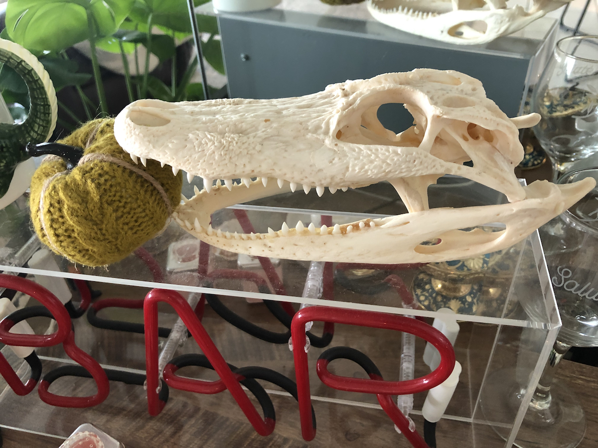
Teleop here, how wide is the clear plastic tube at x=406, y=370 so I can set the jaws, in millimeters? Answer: 9 millimeters
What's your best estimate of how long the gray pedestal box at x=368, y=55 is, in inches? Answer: 11.8 inches
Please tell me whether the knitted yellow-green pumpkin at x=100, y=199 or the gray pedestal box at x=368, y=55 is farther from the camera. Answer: the gray pedestal box
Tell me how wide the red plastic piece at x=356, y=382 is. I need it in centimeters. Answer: 9.2 centimeters
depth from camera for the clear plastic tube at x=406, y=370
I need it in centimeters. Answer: 40.5 centimeters
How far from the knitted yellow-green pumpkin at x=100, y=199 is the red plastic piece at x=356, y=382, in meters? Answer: 0.188 meters
